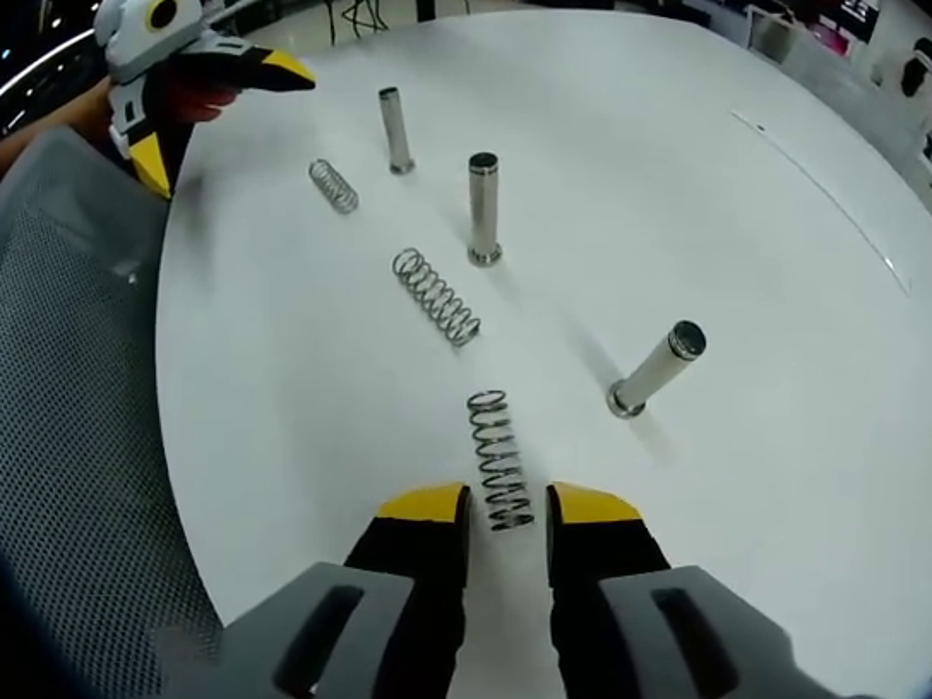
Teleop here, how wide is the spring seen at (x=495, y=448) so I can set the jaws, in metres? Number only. 0.015
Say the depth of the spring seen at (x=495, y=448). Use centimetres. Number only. 13.3
